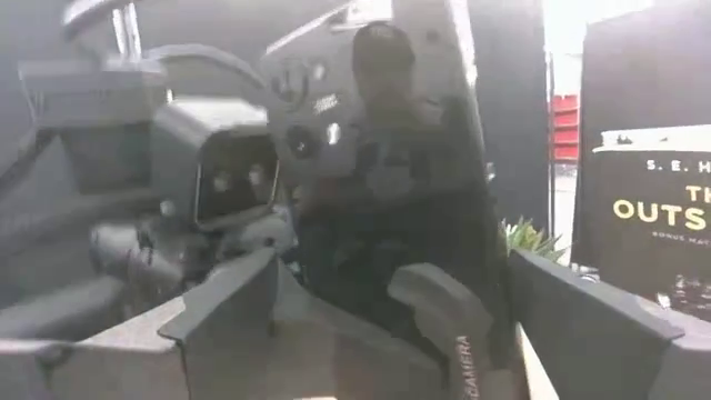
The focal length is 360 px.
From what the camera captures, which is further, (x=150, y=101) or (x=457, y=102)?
(x=150, y=101)

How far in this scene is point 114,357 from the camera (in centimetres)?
4.5

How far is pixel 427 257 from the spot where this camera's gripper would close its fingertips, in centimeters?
1.5

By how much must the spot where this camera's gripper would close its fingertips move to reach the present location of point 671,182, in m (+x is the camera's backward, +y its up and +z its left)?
(-0.123, 0.031, -0.195)

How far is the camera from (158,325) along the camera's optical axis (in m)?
0.062

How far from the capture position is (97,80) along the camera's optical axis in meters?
0.158

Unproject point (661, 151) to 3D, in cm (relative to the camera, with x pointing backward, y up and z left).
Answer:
(-23.4, 3.3, -20.1)

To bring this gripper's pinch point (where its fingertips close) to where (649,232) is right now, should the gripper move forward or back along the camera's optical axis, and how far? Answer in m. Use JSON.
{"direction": "forward", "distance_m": 0.141}

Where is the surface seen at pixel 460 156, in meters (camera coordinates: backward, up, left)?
(-0.088, 0.011, -0.025)

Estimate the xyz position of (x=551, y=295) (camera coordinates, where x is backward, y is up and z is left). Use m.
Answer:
(-0.085, -0.022, -0.047)

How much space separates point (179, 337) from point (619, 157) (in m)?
0.302

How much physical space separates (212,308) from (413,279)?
53 mm

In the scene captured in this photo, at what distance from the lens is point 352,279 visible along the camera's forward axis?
0.356 ft

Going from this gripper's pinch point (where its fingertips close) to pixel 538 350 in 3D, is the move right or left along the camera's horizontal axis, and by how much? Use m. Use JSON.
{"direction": "right", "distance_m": 0.035}

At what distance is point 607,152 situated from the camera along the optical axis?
0.267 m

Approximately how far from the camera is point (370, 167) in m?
0.096

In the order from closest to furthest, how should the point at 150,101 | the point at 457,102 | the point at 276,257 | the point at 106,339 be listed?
the point at 106,339
the point at 457,102
the point at 276,257
the point at 150,101

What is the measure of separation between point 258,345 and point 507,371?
6.7 cm

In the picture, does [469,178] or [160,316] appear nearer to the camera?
[160,316]

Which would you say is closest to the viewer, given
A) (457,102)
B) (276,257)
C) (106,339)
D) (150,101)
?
(106,339)

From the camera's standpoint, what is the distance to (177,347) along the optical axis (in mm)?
57

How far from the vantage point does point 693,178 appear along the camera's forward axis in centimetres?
22.0

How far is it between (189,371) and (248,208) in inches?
3.85

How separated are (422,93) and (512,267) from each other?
0.180ft

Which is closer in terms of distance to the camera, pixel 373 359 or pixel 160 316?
pixel 160 316

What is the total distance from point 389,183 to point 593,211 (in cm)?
26.0

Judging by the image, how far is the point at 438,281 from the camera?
0.095m
